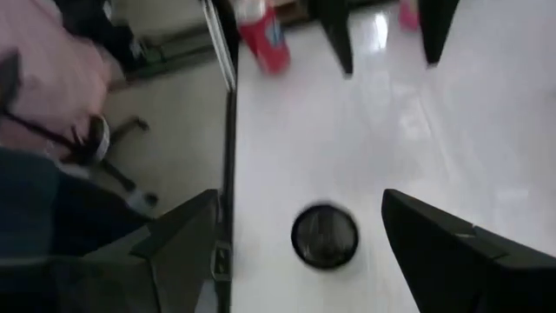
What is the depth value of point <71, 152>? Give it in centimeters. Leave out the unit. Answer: 157.7
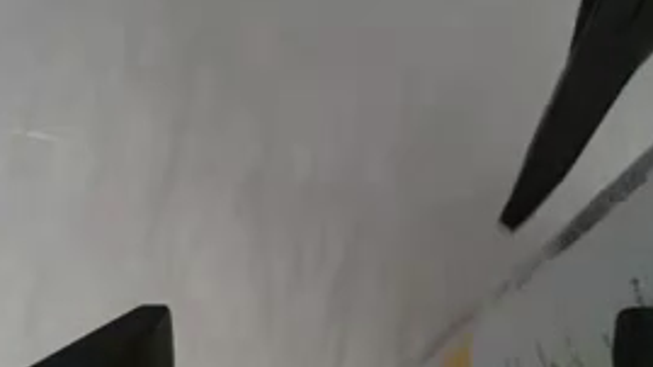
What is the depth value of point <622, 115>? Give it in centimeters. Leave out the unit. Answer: 28.2
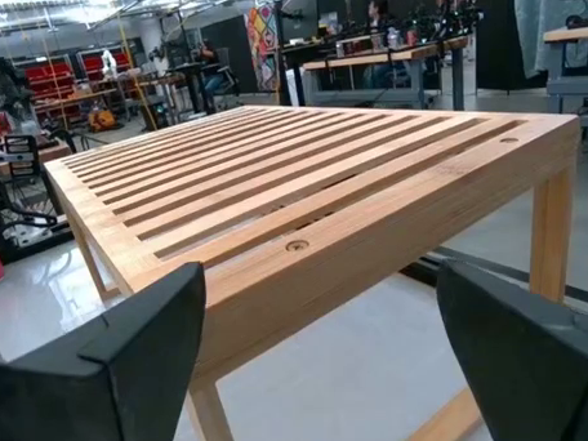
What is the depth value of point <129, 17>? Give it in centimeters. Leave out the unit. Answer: 357.8
